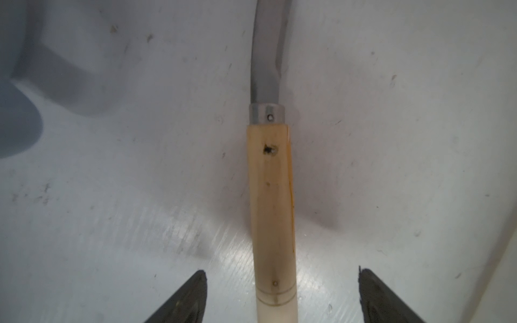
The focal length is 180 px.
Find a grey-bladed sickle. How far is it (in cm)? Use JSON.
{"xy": [271, 14], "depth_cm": 8.6}
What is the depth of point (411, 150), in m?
0.110
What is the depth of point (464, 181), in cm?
11.8
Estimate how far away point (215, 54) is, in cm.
9.1
